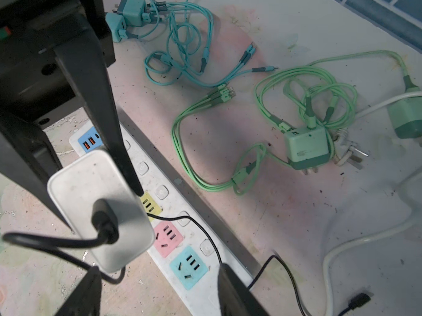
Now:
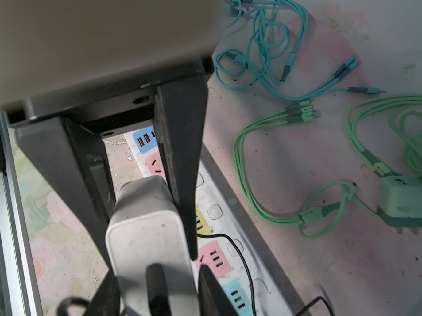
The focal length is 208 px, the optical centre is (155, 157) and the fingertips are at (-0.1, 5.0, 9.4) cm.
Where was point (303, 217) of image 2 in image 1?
[234, 179]
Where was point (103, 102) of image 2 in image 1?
[11, 77]
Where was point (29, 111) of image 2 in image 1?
out of view
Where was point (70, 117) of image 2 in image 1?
out of view
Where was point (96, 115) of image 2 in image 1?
[14, 95]
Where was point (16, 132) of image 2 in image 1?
out of view
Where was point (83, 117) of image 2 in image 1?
[2, 99]
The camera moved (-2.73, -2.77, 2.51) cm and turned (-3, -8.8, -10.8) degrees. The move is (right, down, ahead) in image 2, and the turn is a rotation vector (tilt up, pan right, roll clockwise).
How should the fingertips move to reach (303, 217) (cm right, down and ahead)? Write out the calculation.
Same point in image 1: (234, 179)
Lens distortion: small
Without the rotation = (234, 179) rotated by (3, 8.8, 10.8) degrees = (267, 188)
Shift in x = 267 − 303 = -36 px
Pixels from centre = 267 − 155 = 112 px
Depth = (focal length × move right − pixels from centre × move ahead) ÷ shift = (208 × (-2.73) − 112 × 2.51) ÷ (-36) = (-567.84 − 281.12) ÷ (-36) = -848.96 ÷ (-36) = 23.6 cm
Right of the camera ≈ 16.8 cm
Down from the camera ≈ 6.4 cm
From the fingertips = (right, down, depth) − fingertips = (16.8, 6.4, 23.6) − (-0.1, 5.0, 9.4) = (16.9, 1.4, 14.2) cm
If I closed now, would that point be between the fingertips? no
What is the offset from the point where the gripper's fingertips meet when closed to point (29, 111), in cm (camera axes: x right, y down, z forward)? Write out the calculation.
Same point in image 1: out of view, so can't triangulate
Estimated depth ≈ 7.7 cm
Right of the camera = (x − centre x) × depth ÷ focal length = (29 − 155) × 7.7 ÷ 208 = -4.7 cm
Down from the camera = (y − centre y) × depth ÷ focal length = (111 − 157) × 7.7 ÷ 208 = -1.7 cm
From the fingertips = (right, down, depth) − fingertips = (-4.7, -1.7, 7.7) − (-0.1, 5.0, 9.4) = (-4.6, -6.7, -1.7) cm
If I closed now, would that point be between the fingertips? no
